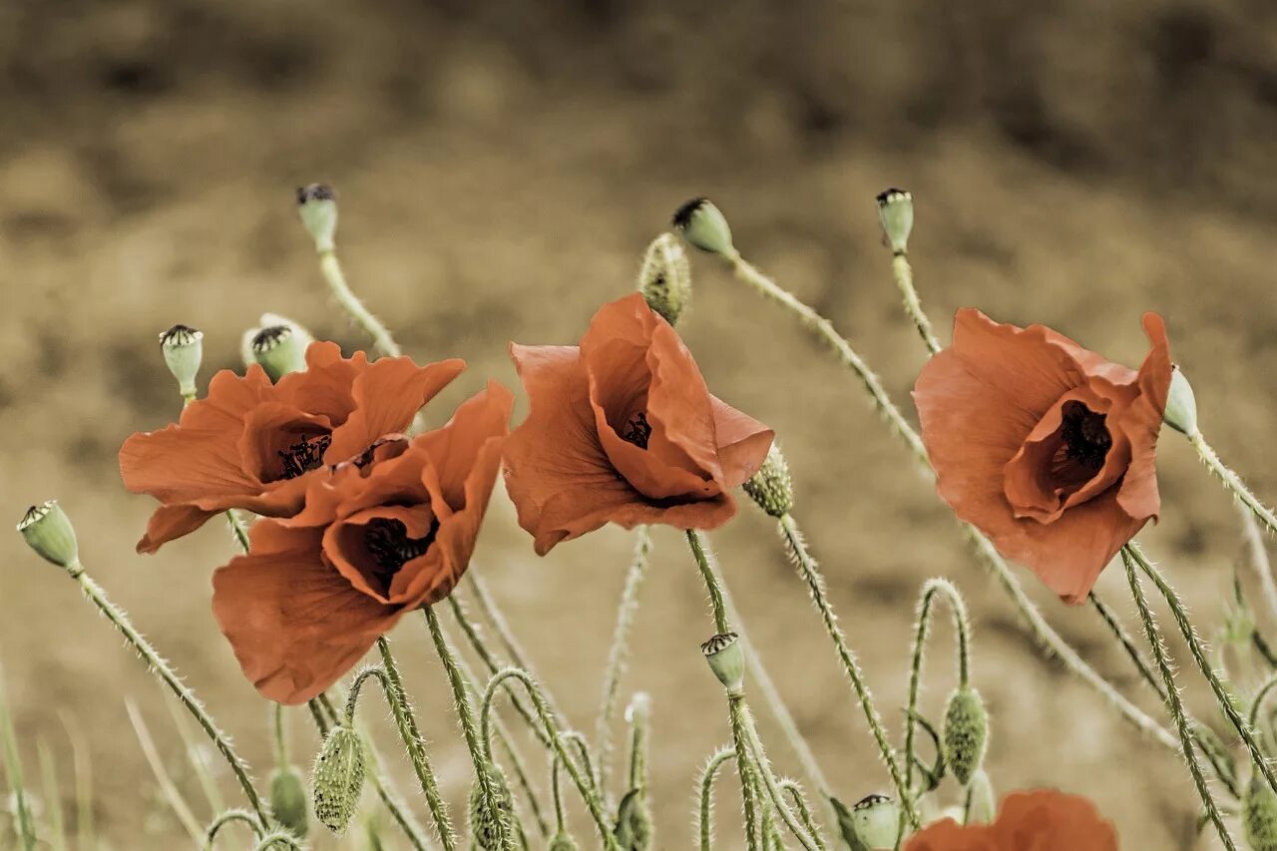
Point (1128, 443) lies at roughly 44.3 cm from the camera.
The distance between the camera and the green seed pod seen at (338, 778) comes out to 47.5 cm.
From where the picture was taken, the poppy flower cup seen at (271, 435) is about 46.9 cm away.
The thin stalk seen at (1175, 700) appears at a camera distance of 46.0 cm.
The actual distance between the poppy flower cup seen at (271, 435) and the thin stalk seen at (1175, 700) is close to 19.0 cm.
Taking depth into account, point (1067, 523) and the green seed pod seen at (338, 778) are 15.8 cm apart.
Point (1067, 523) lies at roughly 44.9 cm from the camera.
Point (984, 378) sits 47.2 cm from the camera.
